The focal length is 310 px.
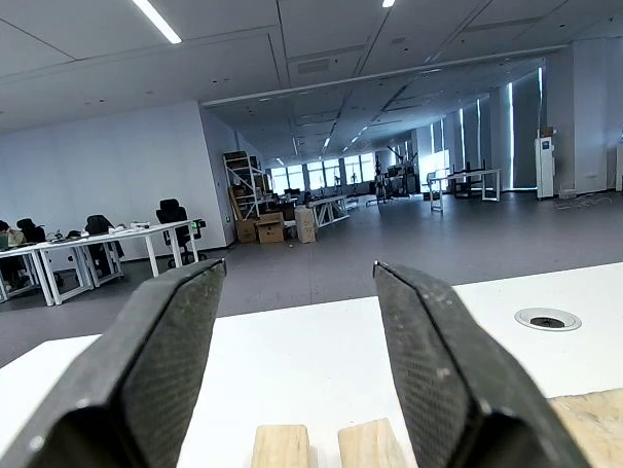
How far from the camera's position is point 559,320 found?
1.101 ft

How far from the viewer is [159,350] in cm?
5.9

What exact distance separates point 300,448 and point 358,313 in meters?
0.251

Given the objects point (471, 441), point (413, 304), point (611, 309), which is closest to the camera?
point (471, 441)

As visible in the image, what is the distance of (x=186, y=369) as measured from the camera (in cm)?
6.9

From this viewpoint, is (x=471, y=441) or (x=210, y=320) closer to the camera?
(x=471, y=441)

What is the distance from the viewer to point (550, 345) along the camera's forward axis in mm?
296

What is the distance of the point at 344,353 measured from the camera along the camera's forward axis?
0.330 meters

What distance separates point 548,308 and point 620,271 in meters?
0.178

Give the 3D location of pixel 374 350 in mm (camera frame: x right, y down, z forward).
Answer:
(68, 126, 330)

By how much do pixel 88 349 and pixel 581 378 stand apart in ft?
1.097

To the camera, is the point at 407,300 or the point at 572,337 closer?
the point at 407,300

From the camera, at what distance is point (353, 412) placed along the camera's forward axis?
24.2 centimetres

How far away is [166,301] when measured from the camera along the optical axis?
6.5 centimetres

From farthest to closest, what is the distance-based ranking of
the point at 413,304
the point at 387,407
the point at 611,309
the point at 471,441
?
the point at 611,309, the point at 387,407, the point at 413,304, the point at 471,441

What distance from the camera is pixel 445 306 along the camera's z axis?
0.217 ft

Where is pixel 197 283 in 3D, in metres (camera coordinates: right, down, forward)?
(-0.029, 0.013, 0.077)

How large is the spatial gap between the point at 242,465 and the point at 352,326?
0.697ft

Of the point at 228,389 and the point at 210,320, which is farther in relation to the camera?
the point at 228,389

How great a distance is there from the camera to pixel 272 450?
0.621ft

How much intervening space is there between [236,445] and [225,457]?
1.1 centimetres

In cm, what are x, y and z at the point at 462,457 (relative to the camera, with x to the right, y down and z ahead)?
(2.5, 3.7, 5.0)
